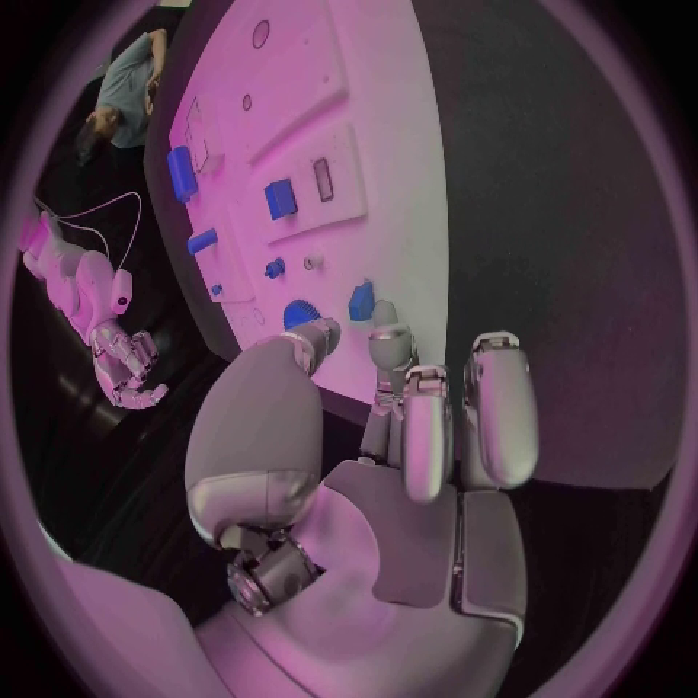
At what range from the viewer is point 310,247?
0.165 meters

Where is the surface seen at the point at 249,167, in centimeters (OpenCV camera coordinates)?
(-9.8, -13.9, 14.4)

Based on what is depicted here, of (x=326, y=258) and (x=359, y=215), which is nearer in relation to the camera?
(x=359, y=215)

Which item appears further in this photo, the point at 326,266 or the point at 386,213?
the point at 326,266

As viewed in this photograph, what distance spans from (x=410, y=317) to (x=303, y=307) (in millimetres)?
106

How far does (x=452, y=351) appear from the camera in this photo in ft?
0.501

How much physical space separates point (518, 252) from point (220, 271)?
0.340 metres

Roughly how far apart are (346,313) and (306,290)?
1.89 inches

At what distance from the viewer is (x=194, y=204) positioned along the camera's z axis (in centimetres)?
21.4

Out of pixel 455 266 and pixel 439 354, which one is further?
pixel 439 354

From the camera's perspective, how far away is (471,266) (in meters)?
0.112

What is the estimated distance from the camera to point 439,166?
89 millimetres

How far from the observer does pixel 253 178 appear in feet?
0.484

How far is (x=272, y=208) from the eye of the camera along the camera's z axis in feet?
0.422

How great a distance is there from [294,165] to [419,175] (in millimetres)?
92

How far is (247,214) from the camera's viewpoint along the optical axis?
6.84 inches

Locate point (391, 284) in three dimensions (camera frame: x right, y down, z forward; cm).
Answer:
(3.0, -4.0, 14.5)

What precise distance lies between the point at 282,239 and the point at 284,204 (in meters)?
0.048

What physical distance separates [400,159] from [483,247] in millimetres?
67

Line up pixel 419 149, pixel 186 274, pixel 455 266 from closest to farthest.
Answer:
pixel 419 149 → pixel 455 266 → pixel 186 274

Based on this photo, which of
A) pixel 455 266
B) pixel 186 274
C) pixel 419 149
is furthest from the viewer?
pixel 186 274

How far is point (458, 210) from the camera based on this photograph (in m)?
0.098

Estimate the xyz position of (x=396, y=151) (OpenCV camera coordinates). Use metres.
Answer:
(0.026, -0.095, 0.095)
